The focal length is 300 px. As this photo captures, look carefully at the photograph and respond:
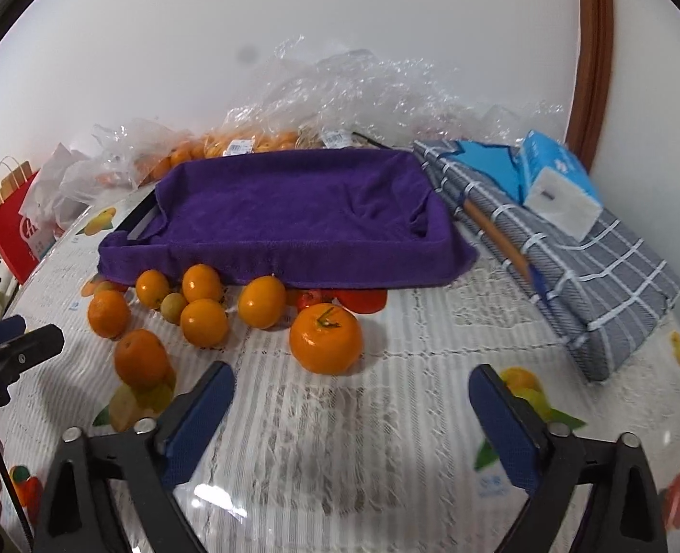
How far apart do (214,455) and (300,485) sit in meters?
0.050

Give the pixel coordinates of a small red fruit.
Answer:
(312, 298)

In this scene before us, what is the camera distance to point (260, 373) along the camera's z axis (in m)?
0.173

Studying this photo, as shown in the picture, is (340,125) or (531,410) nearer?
(531,410)

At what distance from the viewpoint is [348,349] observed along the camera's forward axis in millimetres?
157

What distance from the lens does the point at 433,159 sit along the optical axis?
300 millimetres

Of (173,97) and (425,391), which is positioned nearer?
(425,391)

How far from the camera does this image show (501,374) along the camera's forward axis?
0.530 ft

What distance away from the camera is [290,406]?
15.7 cm

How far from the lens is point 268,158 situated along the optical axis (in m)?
0.362

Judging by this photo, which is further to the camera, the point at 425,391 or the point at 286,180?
the point at 286,180

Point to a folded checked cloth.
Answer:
(581,263)

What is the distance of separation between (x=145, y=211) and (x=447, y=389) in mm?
360

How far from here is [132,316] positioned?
208mm

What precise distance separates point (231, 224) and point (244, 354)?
159 millimetres

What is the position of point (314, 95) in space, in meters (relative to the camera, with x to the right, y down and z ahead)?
(-0.045, -0.299, 0.421)

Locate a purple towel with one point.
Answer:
[298,206]

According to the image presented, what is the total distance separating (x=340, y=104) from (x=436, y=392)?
43.4 centimetres

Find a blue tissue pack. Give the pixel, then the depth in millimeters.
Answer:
(557, 181), 223 millimeters

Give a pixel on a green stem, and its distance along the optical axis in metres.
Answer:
(322, 323), 0.159 metres

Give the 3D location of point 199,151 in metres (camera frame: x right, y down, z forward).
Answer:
(-0.250, -0.222, 0.447)

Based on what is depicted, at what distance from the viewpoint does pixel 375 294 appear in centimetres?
22.0
